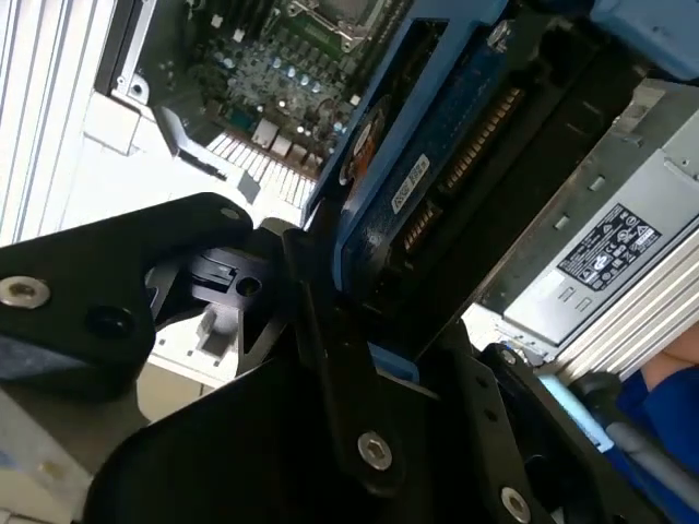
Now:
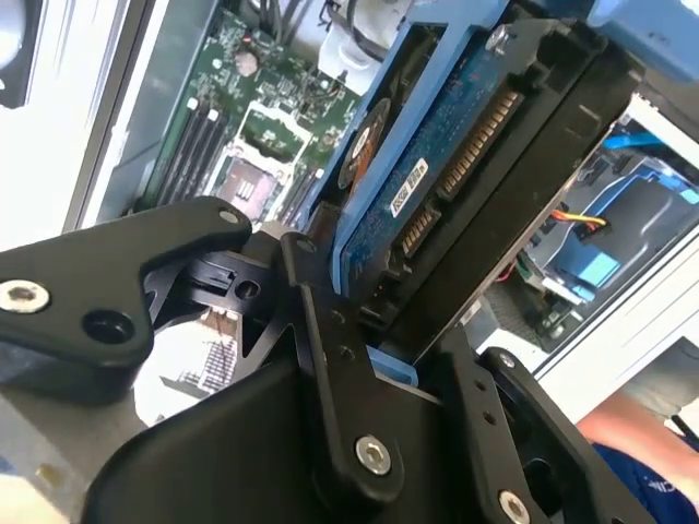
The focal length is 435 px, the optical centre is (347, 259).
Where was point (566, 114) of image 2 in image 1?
moved
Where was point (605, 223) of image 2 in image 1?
out of view
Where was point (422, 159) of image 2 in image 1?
moved
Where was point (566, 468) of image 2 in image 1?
on the gripper
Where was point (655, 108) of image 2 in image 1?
out of view
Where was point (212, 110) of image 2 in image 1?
out of view
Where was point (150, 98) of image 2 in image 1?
out of view
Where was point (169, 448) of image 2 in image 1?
on the gripper
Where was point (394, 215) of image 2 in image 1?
moved
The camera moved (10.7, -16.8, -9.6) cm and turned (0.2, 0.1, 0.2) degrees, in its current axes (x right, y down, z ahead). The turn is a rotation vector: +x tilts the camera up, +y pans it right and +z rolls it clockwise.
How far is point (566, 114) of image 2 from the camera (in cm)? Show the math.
Same point in image 1: it moved, so can't triangulate
Depth ≈ 8.3 cm
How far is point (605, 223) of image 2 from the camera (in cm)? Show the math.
Same point in image 1: out of view, so can't triangulate
Depth ≈ 30.2 cm
